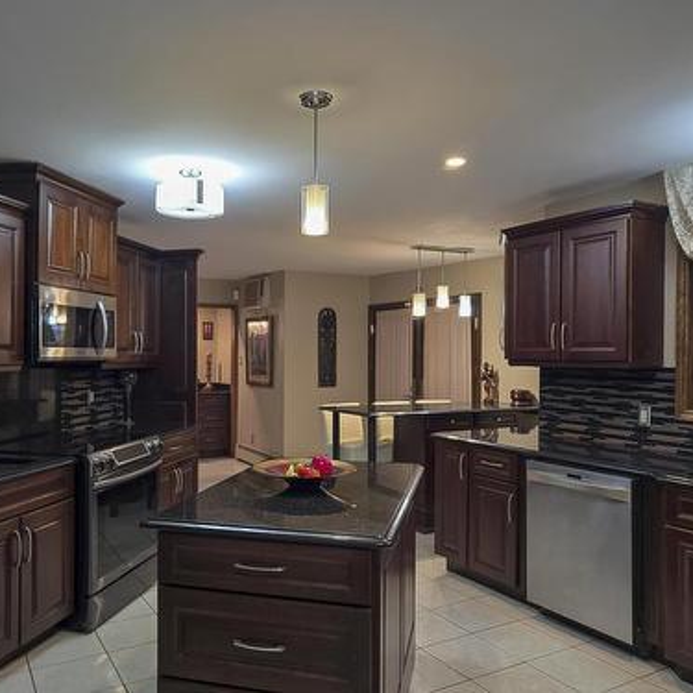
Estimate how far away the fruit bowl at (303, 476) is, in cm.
233.1
